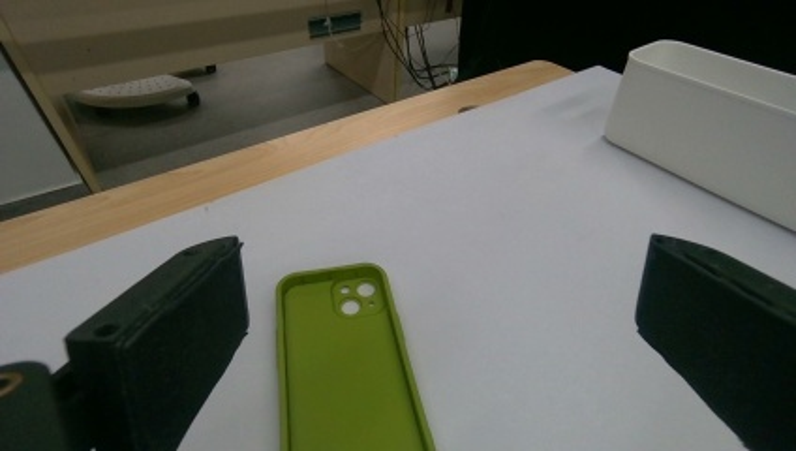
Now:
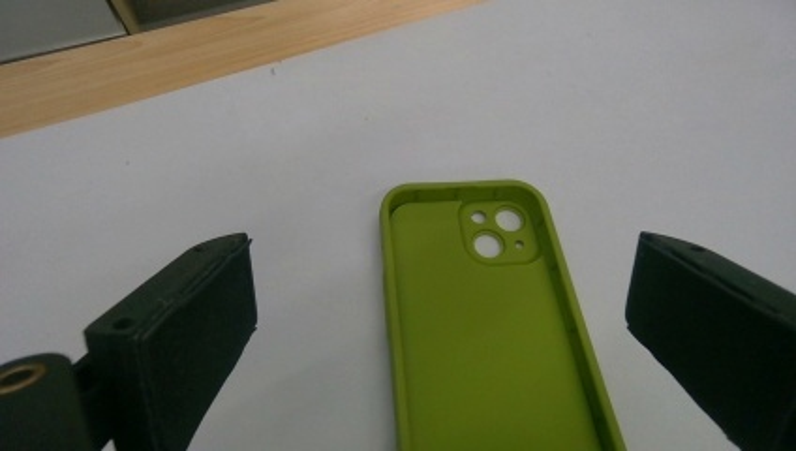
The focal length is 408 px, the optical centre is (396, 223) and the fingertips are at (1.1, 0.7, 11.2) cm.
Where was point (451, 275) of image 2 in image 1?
[324, 328]
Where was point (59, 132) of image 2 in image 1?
[46, 265]
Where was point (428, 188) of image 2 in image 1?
[309, 274]
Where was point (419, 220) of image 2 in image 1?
[303, 296]
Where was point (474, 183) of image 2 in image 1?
[340, 267]
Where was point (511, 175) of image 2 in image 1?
[364, 260]
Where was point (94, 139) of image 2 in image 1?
[73, 267]
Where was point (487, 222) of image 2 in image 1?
[350, 292]
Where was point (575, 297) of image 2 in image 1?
[402, 331]
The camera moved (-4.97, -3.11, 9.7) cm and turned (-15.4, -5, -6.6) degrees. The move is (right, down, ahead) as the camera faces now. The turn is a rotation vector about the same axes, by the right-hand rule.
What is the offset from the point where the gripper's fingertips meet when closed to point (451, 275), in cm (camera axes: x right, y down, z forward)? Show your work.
Match in image 1: (324, 328)
Lens distortion: small
With the camera's turn undone = (324, 328) rotated by (15.4, 5, 6.6) degrees = (357, 209)
Disparity in x = 357 - 451 = -94 px
Pixels from centre = 357 - 396 = -39 px
Depth = (focal length * move right - pixels from centre * move ahead) / disparity = (408 * (-4.97) - (-39) * 9.7) / (-94) = (-2027.76 - (-378.3)) / (-94) = -1649.46 / (-94) = 17.5 cm
Right of the camera = (x - centre x) * depth / focal length = (451 - 396) * 17.5 / 408 = 2.4 cm
Down from the camera = (y - centre y) * depth / focal length = (275 - 223) * 17.5 / 408 = 2.2 cm
From the fingertips = (right, down, depth) - fingertips = (2.4, 2.2, 17.5) - (1.1, 0.7, 11.2) = (1.3, 1.5, 6.3) cm
Would closing now pinch that exact spot? no
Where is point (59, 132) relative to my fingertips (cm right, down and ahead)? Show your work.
Match in image 1: (46, 265)
Lens distortion: small
With the camera's turn undone = (46, 265) rotated by (15.4, 5, 6.6) degrees = (101, 119)
Disparity in x = 101 - 59 = 42 px
Pixels from centre = 101 - 396 = -295 px
Depth = (focal length * move right - pixels from centre * move ahead) / disparity = (408 * (-4.97) - (-295) * 9.7) / 42 = (-2027.76 - (-2861.5)) / 42 = 833.74 / 42 = 19.9 cm
Right of the camera ~ -16.7 cm
Down from the camera ~ -4.5 cm
From the fingertips = (right, down, depth) - fingertips = (-16.7, -4.5, 19.9) - (1.1, 0.7, 11.2) = (-17.8, -5.2, 8.7) cm
Would closing now pinch that exact spot? no
